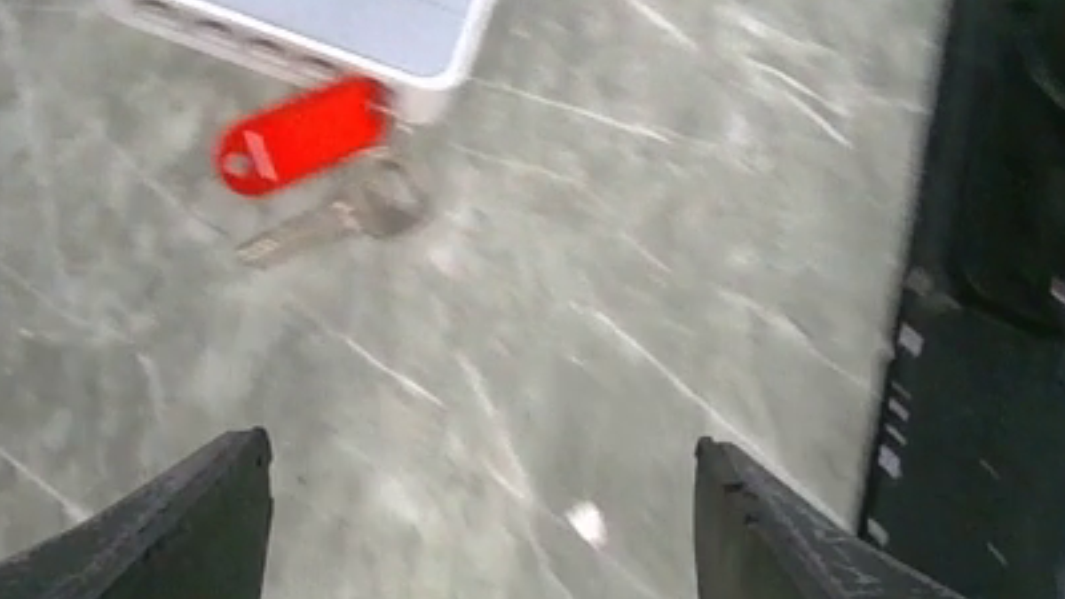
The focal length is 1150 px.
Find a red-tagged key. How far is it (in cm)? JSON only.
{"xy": [315, 131], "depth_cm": 30.2}
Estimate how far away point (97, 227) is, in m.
0.295
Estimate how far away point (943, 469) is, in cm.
32.7
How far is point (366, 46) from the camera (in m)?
0.303
